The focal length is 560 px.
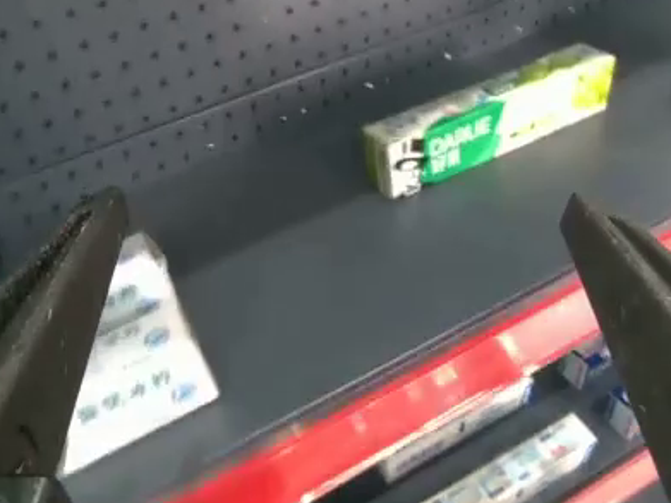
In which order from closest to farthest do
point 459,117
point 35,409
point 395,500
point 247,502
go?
point 35,409 < point 247,502 < point 459,117 < point 395,500

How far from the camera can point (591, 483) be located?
681 mm

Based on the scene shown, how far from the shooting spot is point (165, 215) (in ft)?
1.398

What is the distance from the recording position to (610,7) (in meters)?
0.636

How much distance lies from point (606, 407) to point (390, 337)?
19.85 inches

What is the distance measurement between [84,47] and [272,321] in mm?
241

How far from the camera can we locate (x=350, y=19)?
49.6 centimetres

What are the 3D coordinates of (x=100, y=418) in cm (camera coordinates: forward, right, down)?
(25.7, -11.0, 7.8)

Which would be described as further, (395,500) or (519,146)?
(395,500)

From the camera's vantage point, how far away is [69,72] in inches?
15.48

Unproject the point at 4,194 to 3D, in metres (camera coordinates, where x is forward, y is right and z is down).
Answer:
(0.414, -0.254, -0.043)

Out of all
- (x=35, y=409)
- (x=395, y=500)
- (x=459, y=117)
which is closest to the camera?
(x=35, y=409)

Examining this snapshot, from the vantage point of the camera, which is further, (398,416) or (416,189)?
(416,189)

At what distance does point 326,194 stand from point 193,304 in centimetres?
14.5

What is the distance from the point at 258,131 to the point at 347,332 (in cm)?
24.8

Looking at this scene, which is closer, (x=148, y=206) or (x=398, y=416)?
(x=398, y=416)

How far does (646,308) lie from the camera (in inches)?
3.86

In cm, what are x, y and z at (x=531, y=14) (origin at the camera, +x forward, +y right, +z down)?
(59.5, 20.4, -24.8)

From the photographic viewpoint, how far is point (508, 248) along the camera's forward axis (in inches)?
15.31

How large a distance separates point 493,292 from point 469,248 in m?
0.045

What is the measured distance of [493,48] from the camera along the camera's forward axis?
587mm

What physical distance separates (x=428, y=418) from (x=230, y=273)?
6.15 inches

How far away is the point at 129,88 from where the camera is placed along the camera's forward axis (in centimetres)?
42.4
